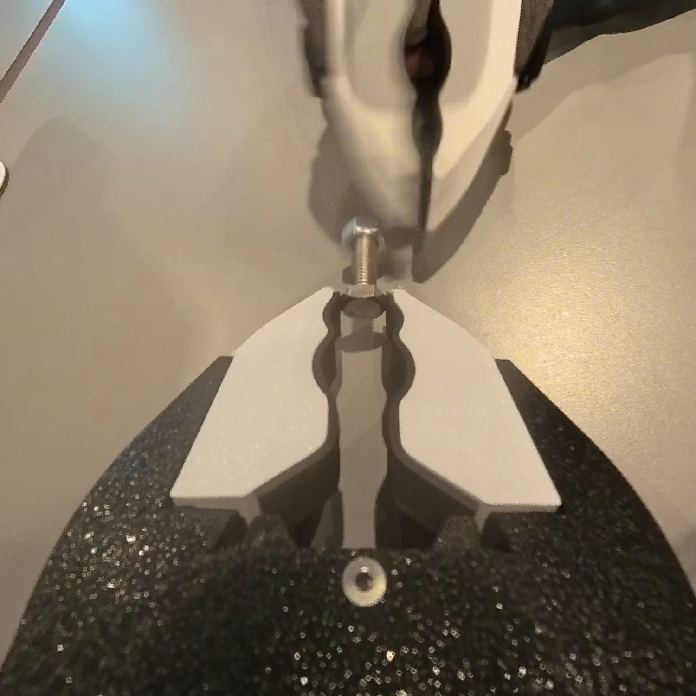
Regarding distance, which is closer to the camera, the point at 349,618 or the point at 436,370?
the point at 349,618

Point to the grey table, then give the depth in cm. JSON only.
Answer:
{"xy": [614, 311], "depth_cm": 13.7}

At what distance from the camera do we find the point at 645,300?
13.5cm

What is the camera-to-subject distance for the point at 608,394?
130 mm

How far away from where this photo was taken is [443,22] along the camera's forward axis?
0.114 m

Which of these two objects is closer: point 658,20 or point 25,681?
point 25,681

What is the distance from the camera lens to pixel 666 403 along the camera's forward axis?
0.124m

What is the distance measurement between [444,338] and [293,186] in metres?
0.144

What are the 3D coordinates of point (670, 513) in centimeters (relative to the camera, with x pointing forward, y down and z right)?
(11.5, 5.0, 10.0)

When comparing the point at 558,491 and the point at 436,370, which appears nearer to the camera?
the point at 558,491

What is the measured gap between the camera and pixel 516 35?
113 mm

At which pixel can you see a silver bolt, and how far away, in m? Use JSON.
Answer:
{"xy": [363, 257], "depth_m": 0.145}

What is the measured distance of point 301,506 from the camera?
0.074m

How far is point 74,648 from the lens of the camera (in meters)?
0.051

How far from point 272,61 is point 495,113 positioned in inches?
7.83

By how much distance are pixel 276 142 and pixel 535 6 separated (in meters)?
0.148

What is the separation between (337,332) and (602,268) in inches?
4.31

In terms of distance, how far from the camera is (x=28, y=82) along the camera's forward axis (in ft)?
1.051

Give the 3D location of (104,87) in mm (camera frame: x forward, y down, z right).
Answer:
(286, -207, -189)
